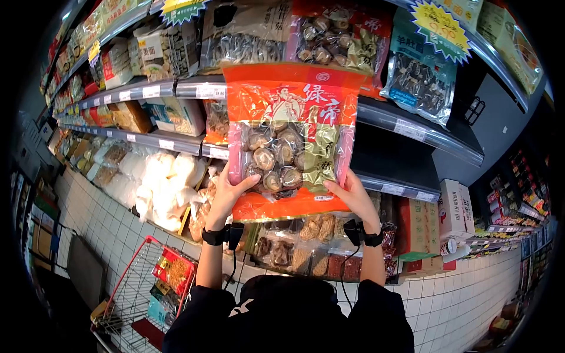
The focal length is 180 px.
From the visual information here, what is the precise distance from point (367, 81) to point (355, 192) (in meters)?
0.27

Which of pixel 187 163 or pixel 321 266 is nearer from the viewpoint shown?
pixel 321 266

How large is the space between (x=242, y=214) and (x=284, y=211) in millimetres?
88

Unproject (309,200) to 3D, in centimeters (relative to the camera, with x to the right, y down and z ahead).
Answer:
(4.9, 5.7, 38.3)

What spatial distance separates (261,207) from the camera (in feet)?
1.22

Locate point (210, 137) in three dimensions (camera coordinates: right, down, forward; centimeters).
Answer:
(-28.9, -13.8, 63.3)

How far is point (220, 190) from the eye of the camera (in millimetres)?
340

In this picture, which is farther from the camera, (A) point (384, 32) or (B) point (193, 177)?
(B) point (193, 177)

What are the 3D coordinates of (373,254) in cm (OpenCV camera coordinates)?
(20.5, 19.2, 36.2)

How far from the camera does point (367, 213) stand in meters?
0.34

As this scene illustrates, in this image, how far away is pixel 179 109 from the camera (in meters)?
0.54

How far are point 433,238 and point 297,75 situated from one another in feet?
3.15

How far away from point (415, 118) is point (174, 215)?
1025 mm

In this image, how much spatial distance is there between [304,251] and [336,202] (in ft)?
1.49

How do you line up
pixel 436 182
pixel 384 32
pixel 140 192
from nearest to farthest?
pixel 384 32 → pixel 436 182 → pixel 140 192

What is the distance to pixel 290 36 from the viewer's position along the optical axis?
1.140ft

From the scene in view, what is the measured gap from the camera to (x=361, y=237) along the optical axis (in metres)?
0.38

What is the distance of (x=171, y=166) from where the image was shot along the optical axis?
2.535 ft

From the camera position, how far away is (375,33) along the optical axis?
0.30 meters

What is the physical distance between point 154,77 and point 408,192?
3.159 ft

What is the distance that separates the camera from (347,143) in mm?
353

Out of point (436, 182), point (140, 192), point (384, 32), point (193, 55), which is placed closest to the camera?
point (384, 32)

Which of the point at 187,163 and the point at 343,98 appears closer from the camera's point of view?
the point at 343,98
